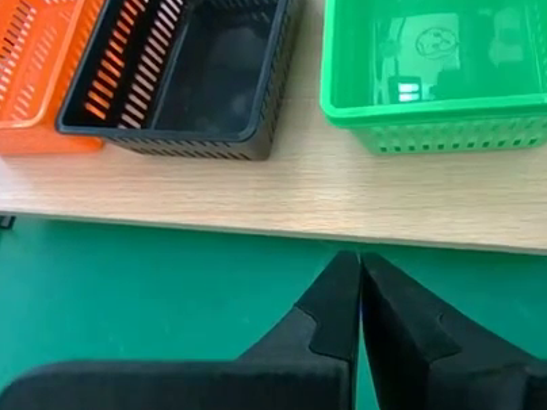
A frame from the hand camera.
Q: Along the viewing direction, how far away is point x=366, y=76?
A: Somewhere near 0.232 m.
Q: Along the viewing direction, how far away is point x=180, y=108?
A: Somewhere near 0.282 m.
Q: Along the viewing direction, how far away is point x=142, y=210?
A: Somewhere near 0.268 m.
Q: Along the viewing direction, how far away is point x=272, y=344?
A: Somewhere near 0.063 m.
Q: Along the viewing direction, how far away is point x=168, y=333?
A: Somewhere near 0.282 m.
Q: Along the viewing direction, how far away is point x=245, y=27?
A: Somewhere near 0.289 m.
